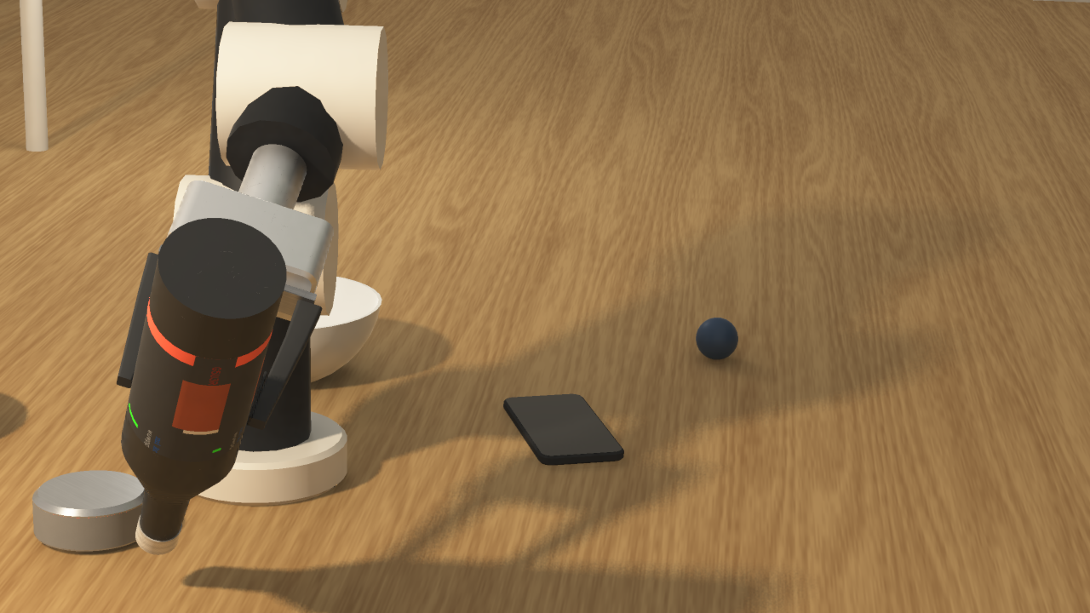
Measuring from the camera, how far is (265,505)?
5.422 ft

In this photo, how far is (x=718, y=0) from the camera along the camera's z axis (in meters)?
4.134

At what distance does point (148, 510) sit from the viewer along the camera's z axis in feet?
4.747

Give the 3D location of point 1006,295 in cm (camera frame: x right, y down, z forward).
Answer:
(48.4, -1.2, 225.7)

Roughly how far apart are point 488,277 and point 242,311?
102.5 centimetres

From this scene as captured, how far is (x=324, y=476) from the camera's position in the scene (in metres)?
1.671

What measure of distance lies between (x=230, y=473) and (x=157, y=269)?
1.352ft

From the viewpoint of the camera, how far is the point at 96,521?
5.072 ft

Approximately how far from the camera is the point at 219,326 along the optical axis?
4.098 feet

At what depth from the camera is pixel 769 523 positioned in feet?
5.400

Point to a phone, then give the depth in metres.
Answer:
[563, 429], 1.808 metres

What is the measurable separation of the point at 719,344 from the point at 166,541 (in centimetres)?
68.9

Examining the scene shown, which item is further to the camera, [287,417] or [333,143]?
[287,417]

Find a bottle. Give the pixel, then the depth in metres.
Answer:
(197, 366), 1.279 metres

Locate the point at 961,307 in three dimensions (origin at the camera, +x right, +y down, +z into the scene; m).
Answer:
(0.428, 0.001, 2.209)

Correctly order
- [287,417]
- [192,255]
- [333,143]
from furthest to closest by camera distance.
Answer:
[287,417] > [333,143] > [192,255]

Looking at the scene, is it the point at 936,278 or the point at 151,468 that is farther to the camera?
the point at 936,278

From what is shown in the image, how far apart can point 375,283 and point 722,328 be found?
16.40 inches

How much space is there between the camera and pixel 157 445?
134.8 cm
